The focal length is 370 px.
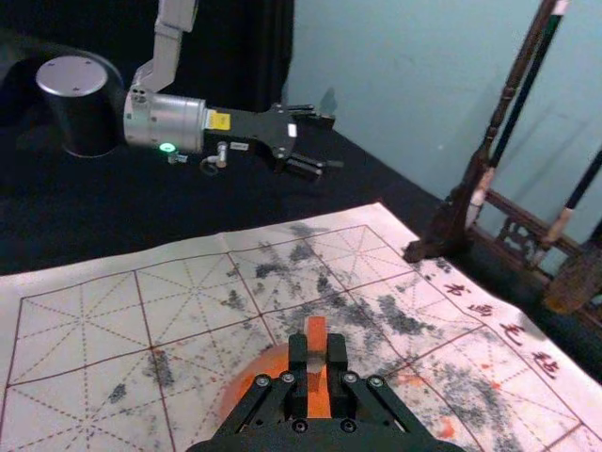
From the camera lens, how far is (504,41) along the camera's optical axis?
1.536 ft

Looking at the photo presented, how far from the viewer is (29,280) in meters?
0.355

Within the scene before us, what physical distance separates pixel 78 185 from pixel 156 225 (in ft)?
0.493

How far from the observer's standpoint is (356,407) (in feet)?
0.413

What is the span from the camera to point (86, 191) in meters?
0.492

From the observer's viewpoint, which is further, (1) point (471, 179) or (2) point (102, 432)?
(1) point (471, 179)

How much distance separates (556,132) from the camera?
43.2 centimetres

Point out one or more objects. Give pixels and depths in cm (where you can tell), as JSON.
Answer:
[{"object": "block", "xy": [316, 344], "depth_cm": 15.2}, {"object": "dish", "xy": [255, 370]}]

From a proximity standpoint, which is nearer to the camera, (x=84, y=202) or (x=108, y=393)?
(x=108, y=393)

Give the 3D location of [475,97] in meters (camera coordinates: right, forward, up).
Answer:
(0.247, 0.514, 0.180)

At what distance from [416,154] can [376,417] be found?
0.569 m

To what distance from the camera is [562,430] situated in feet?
0.933

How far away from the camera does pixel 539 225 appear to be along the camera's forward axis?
1.122 feet

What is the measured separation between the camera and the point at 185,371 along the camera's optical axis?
294mm

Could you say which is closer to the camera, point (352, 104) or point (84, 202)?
point (84, 202)

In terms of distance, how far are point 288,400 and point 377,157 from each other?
2.065 ft

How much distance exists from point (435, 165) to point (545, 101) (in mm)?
180

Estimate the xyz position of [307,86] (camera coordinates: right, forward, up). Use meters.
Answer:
(0.021, 0.906, 0.343)
